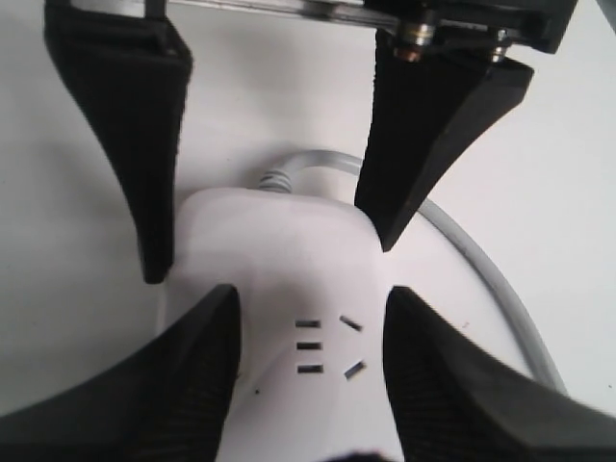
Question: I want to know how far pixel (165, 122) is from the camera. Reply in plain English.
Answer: Around 10.1 centimeters.

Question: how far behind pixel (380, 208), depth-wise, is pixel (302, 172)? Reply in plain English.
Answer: by 3.3 centimeters

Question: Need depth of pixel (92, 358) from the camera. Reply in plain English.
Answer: Depth: 14.5 centimeters.

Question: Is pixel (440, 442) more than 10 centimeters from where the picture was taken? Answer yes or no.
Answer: no

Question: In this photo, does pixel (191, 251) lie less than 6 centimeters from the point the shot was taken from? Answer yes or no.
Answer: no

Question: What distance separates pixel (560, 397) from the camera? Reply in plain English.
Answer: 7.0 centimeters.

